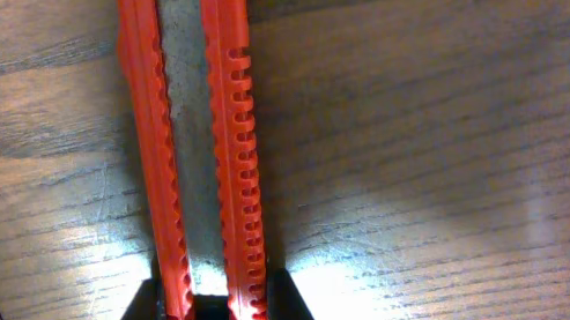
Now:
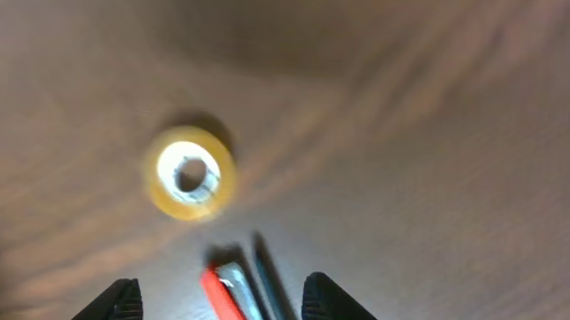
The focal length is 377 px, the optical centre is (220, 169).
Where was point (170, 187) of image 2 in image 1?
out of view
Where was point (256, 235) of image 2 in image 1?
out of view
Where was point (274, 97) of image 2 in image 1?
out of view
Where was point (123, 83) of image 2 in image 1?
out of view
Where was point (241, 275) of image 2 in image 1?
out of view
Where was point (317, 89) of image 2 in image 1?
out of view
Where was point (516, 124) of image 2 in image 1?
out of view
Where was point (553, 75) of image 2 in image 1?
out of view
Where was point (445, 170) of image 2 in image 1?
out of view
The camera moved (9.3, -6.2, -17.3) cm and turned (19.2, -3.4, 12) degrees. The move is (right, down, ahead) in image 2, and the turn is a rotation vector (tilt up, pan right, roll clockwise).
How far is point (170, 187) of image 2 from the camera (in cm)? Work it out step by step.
In image 1: out of view, so can't triangulate
Estimated depth ~ 23.2 cm
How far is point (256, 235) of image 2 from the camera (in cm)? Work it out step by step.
In image 1: out of view, so can't triangulate
Estimated depth ~ 24.2 cm
